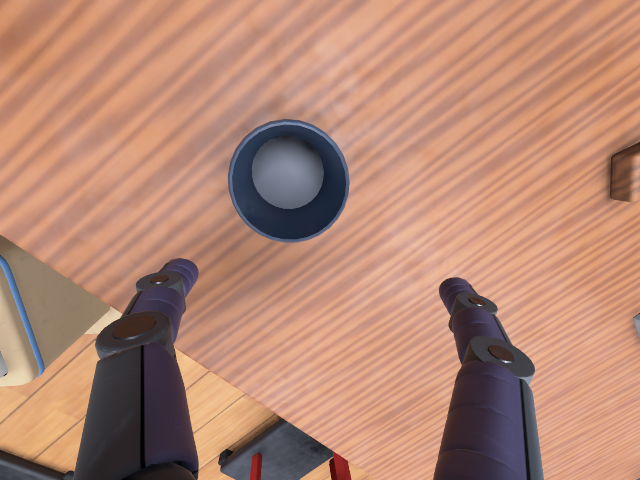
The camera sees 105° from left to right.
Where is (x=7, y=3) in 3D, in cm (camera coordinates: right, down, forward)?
(-22.8, -17.2, 17.8)

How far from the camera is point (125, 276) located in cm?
25.9

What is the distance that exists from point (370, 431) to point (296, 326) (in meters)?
0.252

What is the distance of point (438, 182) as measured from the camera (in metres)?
0.271

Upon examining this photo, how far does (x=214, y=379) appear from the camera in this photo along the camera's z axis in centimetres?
125.3

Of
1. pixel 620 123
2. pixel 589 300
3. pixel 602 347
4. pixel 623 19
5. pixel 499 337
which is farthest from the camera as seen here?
pixel 602 347

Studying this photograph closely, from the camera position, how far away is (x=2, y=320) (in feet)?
1.689

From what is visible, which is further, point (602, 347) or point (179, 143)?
point (602, 347)

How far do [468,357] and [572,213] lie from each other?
36.1cm

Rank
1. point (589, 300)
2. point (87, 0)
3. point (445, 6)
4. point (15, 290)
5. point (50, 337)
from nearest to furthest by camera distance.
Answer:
point (87, 0) < point (445, 6) < point (589, 300) < point (15, 290) < point (50, 337)

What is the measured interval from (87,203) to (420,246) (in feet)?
1.145

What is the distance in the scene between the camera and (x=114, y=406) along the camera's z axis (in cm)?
5.4

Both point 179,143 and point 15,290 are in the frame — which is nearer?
point 179,143

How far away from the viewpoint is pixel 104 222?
238 millimetres

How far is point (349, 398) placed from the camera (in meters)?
0.369

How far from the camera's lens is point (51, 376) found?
111.9 cm

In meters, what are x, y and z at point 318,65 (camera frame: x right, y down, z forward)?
(-0.001, -0.155, 0.218)

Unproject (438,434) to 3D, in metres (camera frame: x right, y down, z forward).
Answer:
(0.209, 0.343, 0.432)

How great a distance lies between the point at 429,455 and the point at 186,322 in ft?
1.624

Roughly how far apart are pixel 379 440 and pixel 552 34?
580 millimetres

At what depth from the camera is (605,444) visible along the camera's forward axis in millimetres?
528

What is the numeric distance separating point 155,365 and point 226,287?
0.224 meters

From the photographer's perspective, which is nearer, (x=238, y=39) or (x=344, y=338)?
(x=238, y=39)
